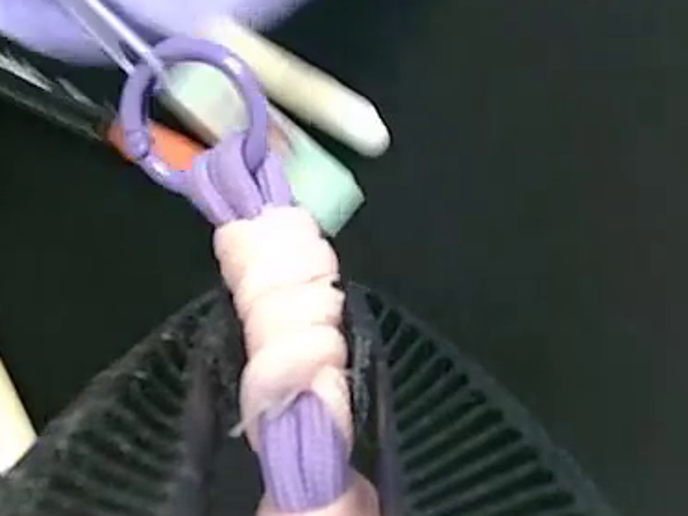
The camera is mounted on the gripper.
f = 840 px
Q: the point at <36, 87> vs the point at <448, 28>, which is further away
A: the point at <448, 28>
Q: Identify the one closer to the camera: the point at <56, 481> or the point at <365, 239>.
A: the point at <56, 481>
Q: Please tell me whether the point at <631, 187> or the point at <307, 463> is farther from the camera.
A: the point at <631, 187>
